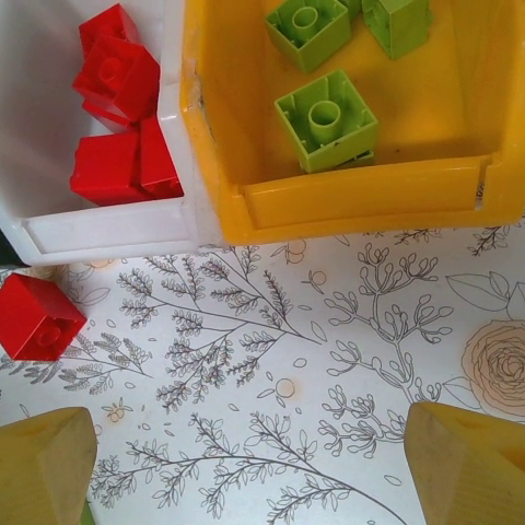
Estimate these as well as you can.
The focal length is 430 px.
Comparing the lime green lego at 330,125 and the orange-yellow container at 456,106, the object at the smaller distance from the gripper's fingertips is the lime green lego.
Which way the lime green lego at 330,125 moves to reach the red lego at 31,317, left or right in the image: left.
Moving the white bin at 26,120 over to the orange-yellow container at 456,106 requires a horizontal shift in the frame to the right.
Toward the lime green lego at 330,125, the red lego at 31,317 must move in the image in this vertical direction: up.
